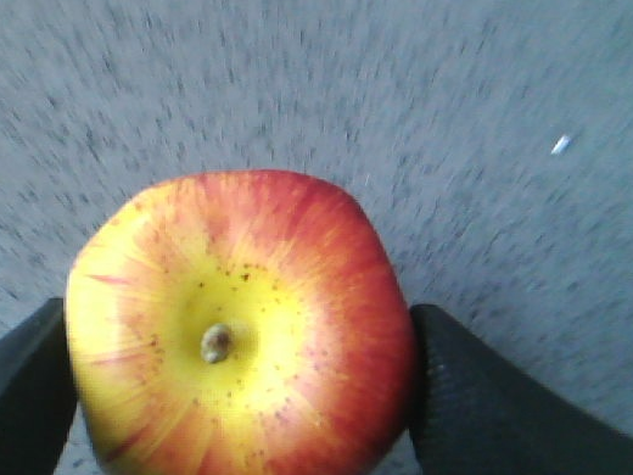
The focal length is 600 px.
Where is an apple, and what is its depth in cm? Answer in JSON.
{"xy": [241, 341], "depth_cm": 10.3}
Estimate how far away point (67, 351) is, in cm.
11.5
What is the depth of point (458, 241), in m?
0.23
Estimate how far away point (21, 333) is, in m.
0.10
